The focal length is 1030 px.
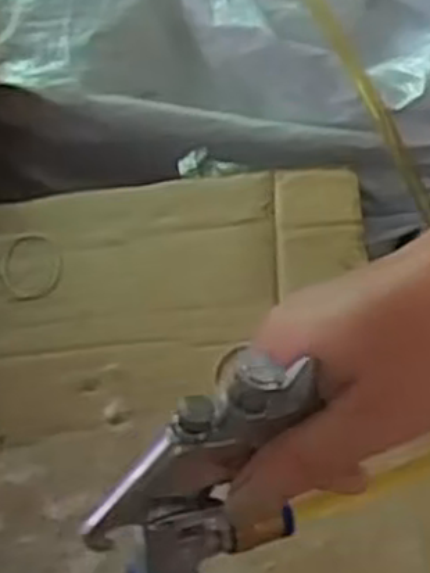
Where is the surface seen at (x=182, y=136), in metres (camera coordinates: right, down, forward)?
(-0.024, -0.113, 0.792)

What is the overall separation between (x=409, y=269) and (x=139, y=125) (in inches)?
19.16

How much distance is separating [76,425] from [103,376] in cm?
3.5

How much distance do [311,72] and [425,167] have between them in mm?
117

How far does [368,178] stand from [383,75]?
0.263 feet

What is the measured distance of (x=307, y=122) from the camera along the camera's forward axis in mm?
796

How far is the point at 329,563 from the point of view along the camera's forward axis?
54.2cm

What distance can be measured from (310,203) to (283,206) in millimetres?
18

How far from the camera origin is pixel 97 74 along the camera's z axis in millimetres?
799

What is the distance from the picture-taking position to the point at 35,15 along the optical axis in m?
0.818

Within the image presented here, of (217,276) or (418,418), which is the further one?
(217,276)

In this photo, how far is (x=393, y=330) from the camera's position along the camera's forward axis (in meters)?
0.328

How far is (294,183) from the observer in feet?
2.334

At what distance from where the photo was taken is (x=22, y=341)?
0.673 metres

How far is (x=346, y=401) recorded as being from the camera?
1.088 ft

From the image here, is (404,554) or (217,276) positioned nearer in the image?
(404,554)

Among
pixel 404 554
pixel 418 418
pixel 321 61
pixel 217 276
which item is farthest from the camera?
pixel 321 61

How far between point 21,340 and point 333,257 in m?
0.209

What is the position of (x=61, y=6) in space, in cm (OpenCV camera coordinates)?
(-11.6, -21.3, 81.4)

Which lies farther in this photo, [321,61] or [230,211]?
[321,61]

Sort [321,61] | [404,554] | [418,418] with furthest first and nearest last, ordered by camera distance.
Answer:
[321,61] > [404,554] > [418,418]

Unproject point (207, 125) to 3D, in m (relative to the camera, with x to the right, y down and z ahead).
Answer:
(-0.005, -0.121, 0.790)

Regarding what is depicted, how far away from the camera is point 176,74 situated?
2.651 feet
